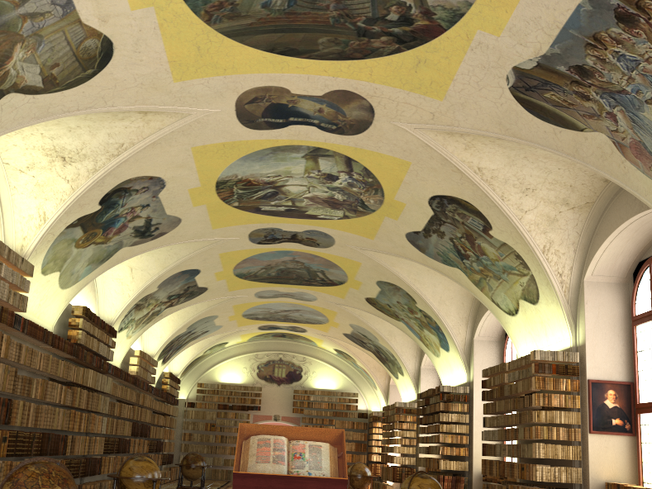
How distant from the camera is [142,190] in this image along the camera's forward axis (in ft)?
49.5

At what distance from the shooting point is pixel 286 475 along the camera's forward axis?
778 cm

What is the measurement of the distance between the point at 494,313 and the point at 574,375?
167 inches

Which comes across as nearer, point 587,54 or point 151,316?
point 587,54

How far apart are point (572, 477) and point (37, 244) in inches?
431

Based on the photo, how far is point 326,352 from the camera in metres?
39.4

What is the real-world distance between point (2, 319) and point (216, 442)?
26082 mm

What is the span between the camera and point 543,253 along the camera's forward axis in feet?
47.2

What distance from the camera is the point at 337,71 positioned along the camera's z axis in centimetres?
1159

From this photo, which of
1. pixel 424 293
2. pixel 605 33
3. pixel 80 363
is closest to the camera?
pixel 605 33

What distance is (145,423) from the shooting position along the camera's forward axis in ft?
98.9

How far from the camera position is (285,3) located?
9.94 metres

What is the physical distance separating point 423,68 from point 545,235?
487cm

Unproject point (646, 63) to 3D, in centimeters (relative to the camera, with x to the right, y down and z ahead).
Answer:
(375, -212, 889)

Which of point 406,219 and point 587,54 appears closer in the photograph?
point 587,54

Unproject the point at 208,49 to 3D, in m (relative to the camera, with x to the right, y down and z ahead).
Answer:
(-1.72, -2.86, 10.83)

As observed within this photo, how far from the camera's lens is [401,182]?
15276 millimetres

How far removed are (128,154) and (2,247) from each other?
2783 millimetres

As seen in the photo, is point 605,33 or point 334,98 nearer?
point 605,33

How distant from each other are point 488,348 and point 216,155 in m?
11.3

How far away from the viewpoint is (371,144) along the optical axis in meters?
13.9

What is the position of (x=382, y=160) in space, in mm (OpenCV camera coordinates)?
(1095, -1637, 14531)

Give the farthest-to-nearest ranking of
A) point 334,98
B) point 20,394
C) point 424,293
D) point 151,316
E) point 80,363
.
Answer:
point 151,316 > point 424,293 > point 80,363 > point 20,394 > point 334,98
